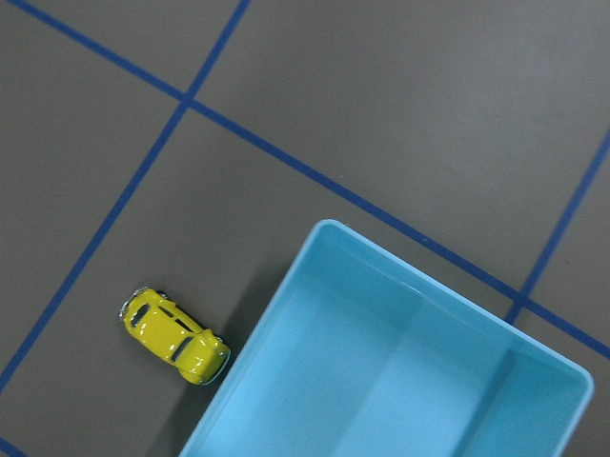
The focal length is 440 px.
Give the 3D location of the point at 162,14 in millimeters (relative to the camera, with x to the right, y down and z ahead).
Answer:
(-153, -228, 471)

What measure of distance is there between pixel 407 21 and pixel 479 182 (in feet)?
0.611

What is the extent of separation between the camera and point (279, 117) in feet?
1.508

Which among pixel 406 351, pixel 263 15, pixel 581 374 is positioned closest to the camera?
pixel 581 374

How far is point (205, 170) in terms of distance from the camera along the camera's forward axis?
45.7 cm

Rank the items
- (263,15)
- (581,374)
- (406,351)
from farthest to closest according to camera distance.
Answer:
(263,15) > (406,351) > (581,374)

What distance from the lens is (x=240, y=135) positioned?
0.459 metres

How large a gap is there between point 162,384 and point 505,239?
37.5cm

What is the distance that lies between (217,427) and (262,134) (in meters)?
0.299

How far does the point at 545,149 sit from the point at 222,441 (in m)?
0.438

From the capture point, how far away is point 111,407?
440 millimetres

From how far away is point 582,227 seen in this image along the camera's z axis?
44.5 cm

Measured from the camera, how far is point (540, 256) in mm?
443

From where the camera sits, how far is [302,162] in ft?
1.494

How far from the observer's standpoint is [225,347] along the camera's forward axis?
0.423 meters

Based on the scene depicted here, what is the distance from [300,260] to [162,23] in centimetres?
30.8

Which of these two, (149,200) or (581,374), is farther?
(149,200)

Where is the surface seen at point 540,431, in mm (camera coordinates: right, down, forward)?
(194, 169, 361)

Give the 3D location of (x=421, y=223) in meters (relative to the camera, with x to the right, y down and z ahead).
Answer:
(0.119, -0.004, 0.448)

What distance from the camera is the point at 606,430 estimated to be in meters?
0.433

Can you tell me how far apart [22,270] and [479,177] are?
1.577 feet

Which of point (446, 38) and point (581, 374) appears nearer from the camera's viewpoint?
point (581, 374)
